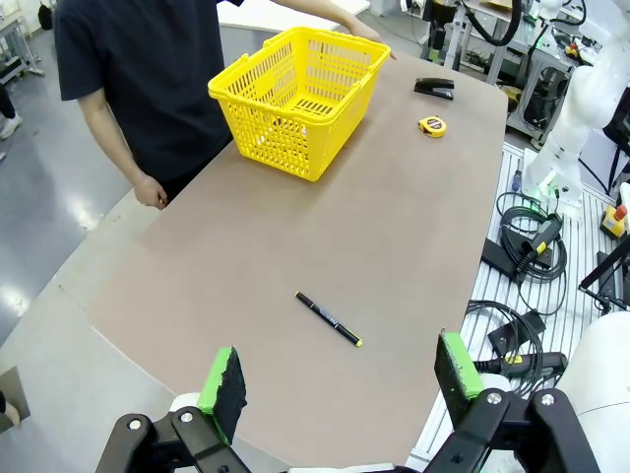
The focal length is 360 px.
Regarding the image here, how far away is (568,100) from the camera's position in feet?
2.458

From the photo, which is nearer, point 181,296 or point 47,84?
point 181,296

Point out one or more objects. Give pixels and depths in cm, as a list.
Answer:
- yellow basket [301, 100]: 88.1 cm
- black stapler [433, 87]: 92.1 cm
- round yellow tape measure [431, 124]: 82.3 cm

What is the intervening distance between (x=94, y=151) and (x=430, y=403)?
2573 mm

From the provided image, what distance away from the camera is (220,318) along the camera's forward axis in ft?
1.821

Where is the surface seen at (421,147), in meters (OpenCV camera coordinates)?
(0.257, -0.219, 0.803)

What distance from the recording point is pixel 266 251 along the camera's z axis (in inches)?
24.74

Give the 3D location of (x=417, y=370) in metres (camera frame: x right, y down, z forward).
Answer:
(0.162, 0.202, 0.514)

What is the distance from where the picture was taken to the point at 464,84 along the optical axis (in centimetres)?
99.6

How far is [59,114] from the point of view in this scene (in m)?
2.440

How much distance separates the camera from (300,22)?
1.253 metres

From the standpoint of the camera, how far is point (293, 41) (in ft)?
2.529

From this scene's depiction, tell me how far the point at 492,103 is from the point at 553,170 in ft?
0.906

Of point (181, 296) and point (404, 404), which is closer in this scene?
point (404, 404)

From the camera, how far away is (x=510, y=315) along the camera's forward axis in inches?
27.43

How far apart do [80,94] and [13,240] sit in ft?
5.900

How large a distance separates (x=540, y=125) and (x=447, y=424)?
2.395m
